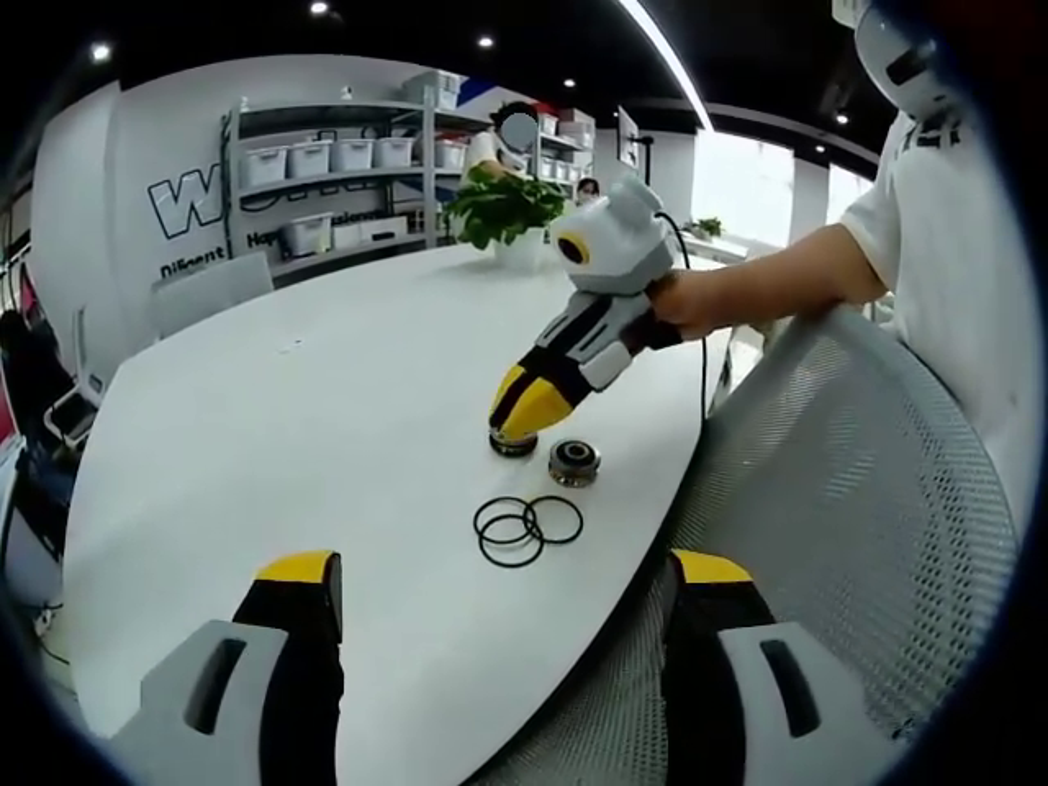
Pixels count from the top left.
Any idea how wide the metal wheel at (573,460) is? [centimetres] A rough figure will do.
Around 4 centimetres
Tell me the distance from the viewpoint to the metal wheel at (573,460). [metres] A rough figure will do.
Around 0.26 metres
